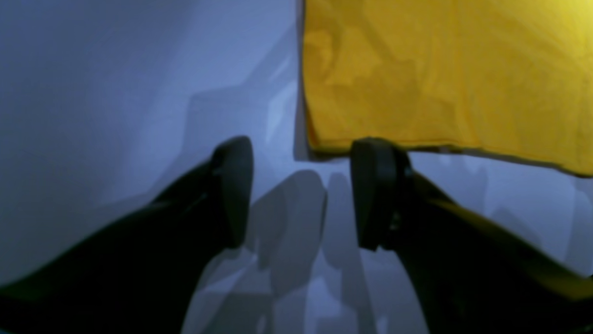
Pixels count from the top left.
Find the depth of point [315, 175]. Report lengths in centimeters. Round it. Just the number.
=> 14
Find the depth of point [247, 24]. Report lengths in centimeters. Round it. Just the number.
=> 13
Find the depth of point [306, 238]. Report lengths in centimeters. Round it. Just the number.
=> 13
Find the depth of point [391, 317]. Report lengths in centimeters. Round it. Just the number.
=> 14
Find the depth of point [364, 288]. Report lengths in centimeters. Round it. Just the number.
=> 14
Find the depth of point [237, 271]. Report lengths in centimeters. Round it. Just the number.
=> 12
